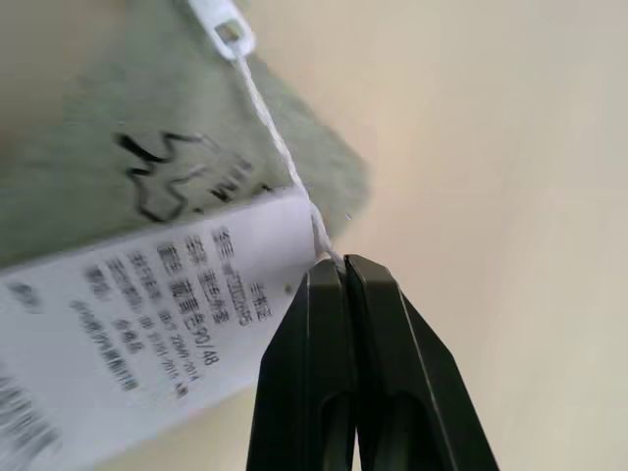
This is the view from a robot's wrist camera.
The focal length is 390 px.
### Compute the depth of the spot at pixel (157, 318) in camera coordinates.
[A] 87 mm [B] 190 mm
[A] 87 mm

### Compute the depth of the spot at pixel (78, 299) in camera coordinates.
[A] 84 mm [B] 374 mm [C] 177 mm
[A] 84 mm

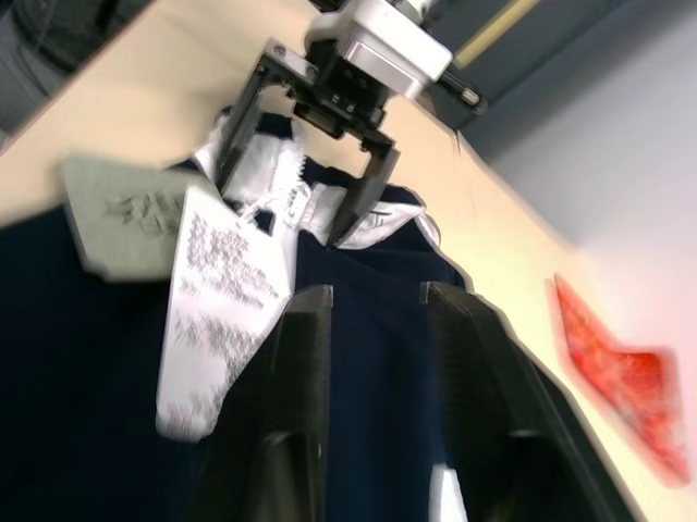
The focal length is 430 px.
### Compute the depth of the spot at pixel (325, 236) in camera coordinates.
[A] 267 mm [B] 138 mm
[A] 267 mm

### Compute the depth of the spot at pixel (100, 190) in camera coordinates.
[A] 289 mm [B] 178 mm
[B] 178 mm

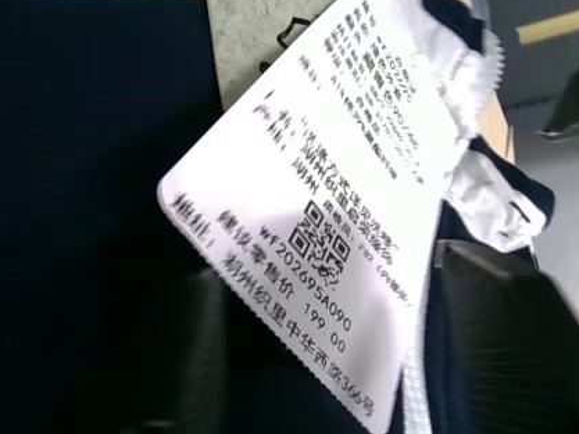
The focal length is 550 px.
### Compute the depth of the spot at pixel (150, 90) in camera coordinates.
[A] 130 mm [B] 88 mm
[B] 88 mm

### Compute the depth of the spot at pixel (404, 56) in camera coordinates.
[A] 153 mm [B] 278 mm
[A] 153 mm

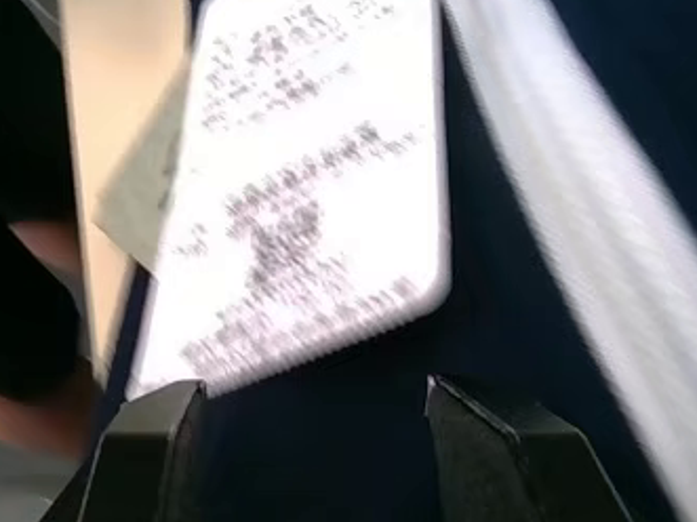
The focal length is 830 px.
### Compute the depth of the spot at pixel (310, 314) in camera coordinates.
[A] 117 mm [B] 186 mm
[A] 117 mm

### Compute the depth of the spot at pixel (276, 230) in camera coordinates.
[A] 562 mm [B] 129 mm [C] 62 mm [D] 270 mm
[B] 129 mm

